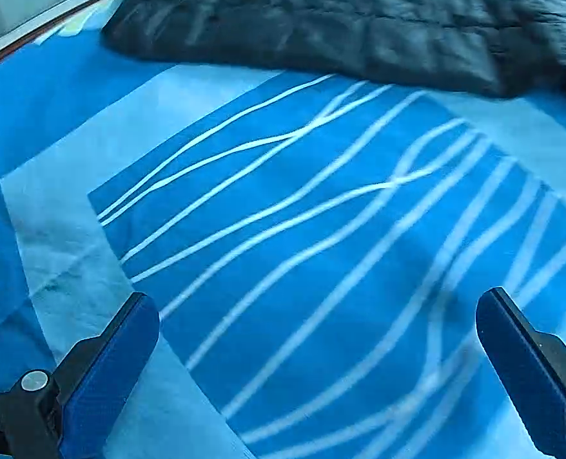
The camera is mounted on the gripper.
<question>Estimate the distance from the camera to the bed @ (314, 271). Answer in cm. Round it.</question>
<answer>12</answer>
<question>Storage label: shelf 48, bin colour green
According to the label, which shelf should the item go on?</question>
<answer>It should go on shelf 48.</answer>
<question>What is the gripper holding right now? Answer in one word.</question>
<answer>Nothing</answer>
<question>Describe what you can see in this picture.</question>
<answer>A blue cloth with light wavy lines and paler blue bands fills most of the view. A dark, quilted-looking piece of fabric lies across the top. Two gripper fingers with blue inner faces reach in from the lower left and right.</answer>
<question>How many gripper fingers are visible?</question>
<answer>Two fingers</answer>
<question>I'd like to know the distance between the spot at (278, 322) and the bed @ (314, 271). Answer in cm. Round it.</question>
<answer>2</answer>
